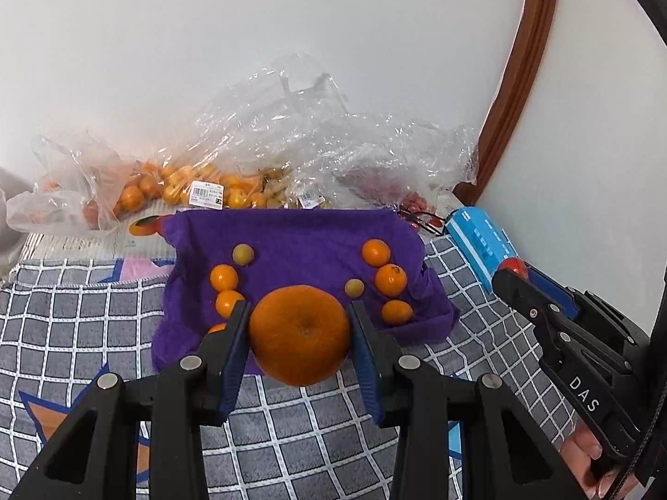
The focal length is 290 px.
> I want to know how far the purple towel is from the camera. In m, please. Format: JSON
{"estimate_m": 0.40}
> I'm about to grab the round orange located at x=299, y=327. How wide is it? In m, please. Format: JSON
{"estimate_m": 0.04}
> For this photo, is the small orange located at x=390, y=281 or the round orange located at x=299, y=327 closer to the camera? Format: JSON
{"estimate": "round orange"}
